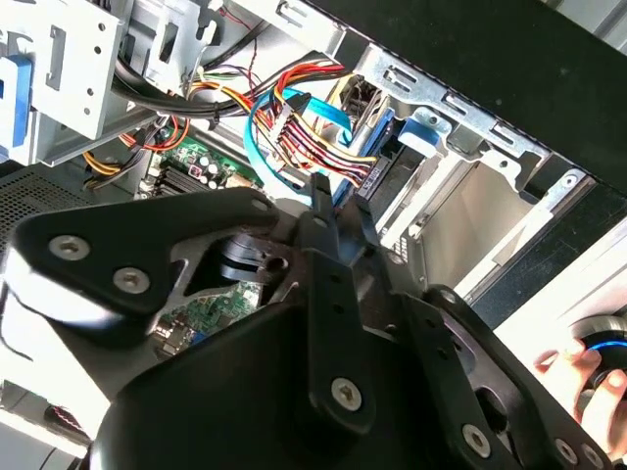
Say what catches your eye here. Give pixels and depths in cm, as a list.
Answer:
- disk (383, 128): 17.6 cm

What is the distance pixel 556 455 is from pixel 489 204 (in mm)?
201

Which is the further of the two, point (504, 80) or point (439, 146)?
point (439, 146)

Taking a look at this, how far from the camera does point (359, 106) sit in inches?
11.80

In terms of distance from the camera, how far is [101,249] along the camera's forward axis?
0.239ft

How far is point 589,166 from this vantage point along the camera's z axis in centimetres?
14.5

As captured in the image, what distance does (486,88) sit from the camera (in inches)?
5.45

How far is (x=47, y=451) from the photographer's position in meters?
1.173

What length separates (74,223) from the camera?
0.075 meters

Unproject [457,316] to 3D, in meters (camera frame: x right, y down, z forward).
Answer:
(0.042, 0.025, 0.113)

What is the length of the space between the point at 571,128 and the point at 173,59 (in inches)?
9.64

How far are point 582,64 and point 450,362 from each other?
0.377ft

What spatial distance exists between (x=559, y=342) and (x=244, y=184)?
358mm

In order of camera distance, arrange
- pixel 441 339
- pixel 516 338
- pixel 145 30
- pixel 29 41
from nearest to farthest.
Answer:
1. pixel 441 339
2. pixel 29 41
3. pixel 145 30
4. pixel 516 338

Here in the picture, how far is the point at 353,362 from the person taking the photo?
0.071m

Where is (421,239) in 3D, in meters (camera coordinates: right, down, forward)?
(0.099, 0.006, 0.350)

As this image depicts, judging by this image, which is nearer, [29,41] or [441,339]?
[441,339]

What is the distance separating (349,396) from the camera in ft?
0.212
